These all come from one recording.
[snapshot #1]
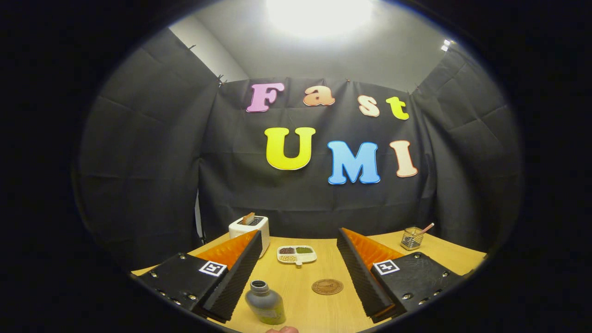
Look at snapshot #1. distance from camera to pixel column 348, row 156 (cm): 90.0
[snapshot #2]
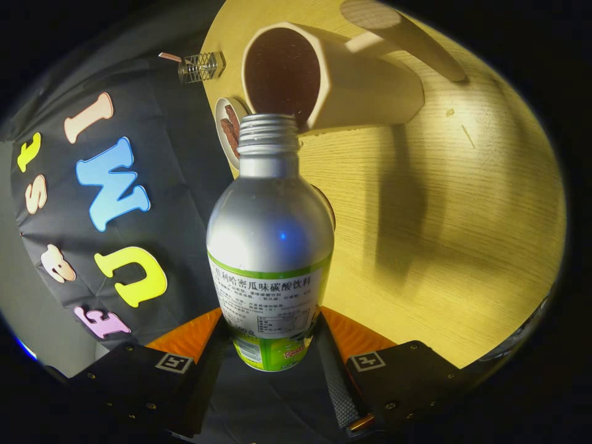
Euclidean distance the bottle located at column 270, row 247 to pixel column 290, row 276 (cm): 1.7
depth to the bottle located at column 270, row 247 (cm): 7.5
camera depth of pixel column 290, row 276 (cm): 8.0
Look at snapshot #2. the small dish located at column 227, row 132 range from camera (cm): 42.6
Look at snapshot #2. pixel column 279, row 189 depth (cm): 8.2
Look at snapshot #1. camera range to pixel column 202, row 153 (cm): 87.2
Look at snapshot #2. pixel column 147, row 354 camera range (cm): 5.3
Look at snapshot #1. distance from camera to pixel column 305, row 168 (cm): 88.2
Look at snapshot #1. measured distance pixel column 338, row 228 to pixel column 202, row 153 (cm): 103.3
